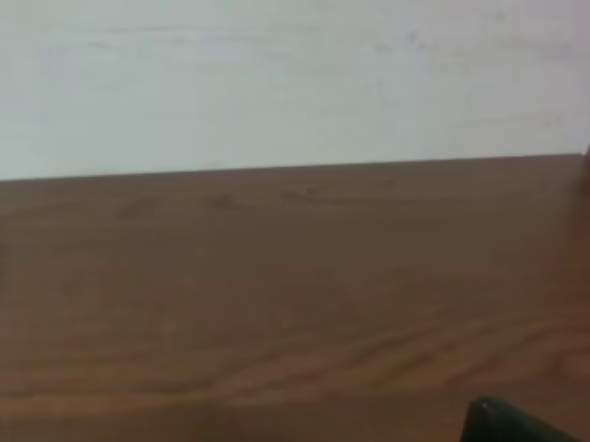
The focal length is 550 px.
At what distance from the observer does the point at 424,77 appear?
2.125 feet

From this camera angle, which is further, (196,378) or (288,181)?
(288,181)

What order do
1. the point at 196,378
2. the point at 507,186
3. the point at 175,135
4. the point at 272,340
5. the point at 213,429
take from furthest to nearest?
1. the point at 507,186
2. the point at 175,135
3. the point at 272,340
4. the point at 196,378
5. the point at 213,429

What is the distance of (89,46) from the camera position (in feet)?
1.743

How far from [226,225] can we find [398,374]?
0.221 m

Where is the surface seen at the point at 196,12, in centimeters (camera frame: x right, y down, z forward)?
(-9.9, -20.7, 54.7)

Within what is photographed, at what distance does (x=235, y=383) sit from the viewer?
337 millimetres

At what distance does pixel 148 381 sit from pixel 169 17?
0.370 metres

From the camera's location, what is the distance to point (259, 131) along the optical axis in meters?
0.623

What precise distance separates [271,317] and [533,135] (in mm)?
470

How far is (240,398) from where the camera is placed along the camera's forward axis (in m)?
0.326

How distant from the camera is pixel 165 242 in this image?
1.573ft

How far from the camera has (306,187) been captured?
60.0cm

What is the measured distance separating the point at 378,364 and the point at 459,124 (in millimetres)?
404

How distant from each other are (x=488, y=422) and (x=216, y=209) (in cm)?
46.2

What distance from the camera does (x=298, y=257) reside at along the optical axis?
0.475 meters

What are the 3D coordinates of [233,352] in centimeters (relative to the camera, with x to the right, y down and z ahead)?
(-4.1, 8.7, 36.2)

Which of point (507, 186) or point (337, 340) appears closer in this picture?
point (337, 340)

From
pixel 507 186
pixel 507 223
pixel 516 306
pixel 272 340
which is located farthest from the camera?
pixel 507 186

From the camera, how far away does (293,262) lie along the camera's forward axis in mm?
466

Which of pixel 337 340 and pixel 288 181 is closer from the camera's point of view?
pixel 337 340

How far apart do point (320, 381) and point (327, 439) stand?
0.147 ft

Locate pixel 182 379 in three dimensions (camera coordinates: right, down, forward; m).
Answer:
(-0.070, 0.099, 0.334)
